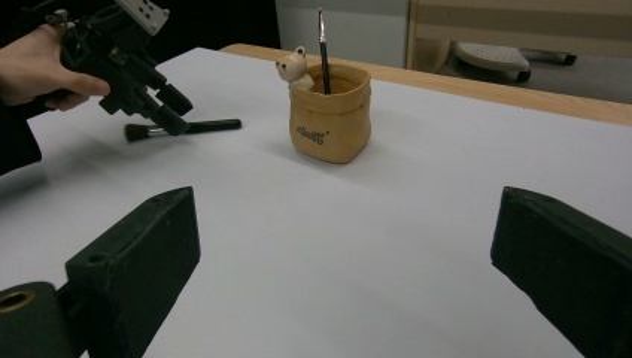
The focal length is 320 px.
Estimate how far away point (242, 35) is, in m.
1.56
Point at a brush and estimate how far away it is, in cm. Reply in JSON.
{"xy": [139, 132], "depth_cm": 40.1}
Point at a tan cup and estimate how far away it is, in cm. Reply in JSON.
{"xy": [330, 123], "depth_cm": 29.6}
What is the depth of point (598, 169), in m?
0.28
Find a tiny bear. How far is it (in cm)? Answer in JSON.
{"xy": [292, 63], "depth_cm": 28.6}
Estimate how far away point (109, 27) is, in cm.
29.9
